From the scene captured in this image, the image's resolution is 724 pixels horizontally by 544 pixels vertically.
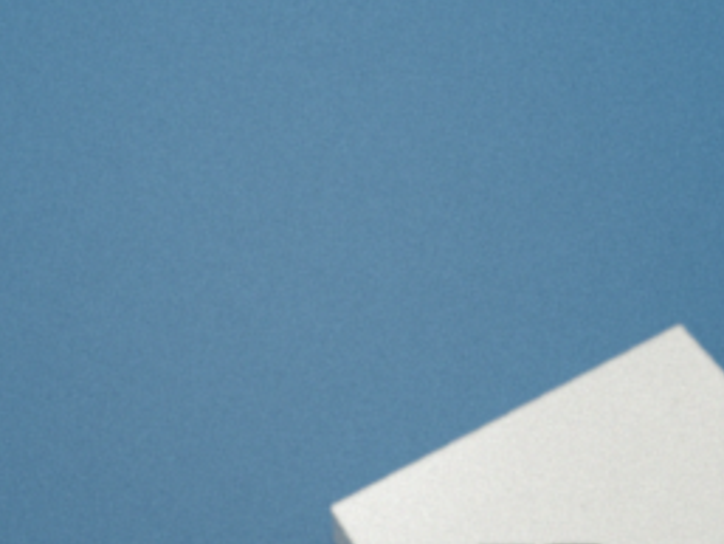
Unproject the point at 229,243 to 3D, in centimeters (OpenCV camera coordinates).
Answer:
(-2.1, -0.4, 19.5)

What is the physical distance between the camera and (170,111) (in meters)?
0.21

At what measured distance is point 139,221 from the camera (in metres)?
0.20

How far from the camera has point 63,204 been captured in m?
0.20

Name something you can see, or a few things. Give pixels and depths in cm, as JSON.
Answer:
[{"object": "tile", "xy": [666, 525], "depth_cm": 15.5}]

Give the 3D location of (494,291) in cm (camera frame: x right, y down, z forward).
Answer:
(2.0, 0.3, 18.9)

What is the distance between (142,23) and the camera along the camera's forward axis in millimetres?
228

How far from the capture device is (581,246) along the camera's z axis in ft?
0.64

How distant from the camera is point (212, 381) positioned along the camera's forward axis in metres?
0.18

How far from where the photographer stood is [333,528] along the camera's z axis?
0.16m

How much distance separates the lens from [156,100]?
216mm
